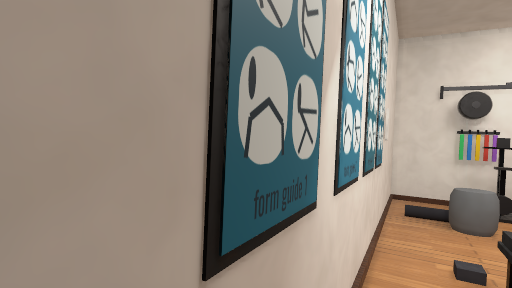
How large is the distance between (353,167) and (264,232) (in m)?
1.200

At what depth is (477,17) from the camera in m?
4.788

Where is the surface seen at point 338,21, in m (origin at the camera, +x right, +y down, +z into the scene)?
(0.373, -0.553, 1.332)

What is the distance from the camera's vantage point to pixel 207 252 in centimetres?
51.8

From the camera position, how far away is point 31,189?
0.915 feet

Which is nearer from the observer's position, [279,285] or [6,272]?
[6,272]

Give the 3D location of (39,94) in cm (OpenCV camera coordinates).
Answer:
(-20.6, -4.7, 28.1)

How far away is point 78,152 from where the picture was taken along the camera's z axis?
317 millimetres

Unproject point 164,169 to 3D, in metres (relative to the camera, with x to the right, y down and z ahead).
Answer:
(-0.133, 0.037, 0.429)

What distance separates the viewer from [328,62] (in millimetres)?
1212

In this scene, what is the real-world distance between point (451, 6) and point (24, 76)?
5.620m

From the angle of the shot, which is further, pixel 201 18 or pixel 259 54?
pixel 259 54

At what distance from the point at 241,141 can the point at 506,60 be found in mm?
6482

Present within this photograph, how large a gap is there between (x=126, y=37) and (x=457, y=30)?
6.575 metres

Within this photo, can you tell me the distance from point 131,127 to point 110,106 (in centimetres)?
3.8

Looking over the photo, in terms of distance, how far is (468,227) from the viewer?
3695 millimetres

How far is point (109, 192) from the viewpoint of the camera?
352 millimetres

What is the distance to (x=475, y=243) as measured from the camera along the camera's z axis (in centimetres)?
339.5

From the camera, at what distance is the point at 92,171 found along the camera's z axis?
0.332m

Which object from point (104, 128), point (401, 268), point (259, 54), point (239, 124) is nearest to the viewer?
point (104, 128)

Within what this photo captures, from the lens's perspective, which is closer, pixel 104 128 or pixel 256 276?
pixel 104 128

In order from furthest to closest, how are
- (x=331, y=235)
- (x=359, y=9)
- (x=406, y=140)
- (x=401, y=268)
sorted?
(x=406, y=140), (x=401, y=268), (x=359, y=9), (x=331, y=235)

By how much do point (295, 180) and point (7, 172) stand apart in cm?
71.0
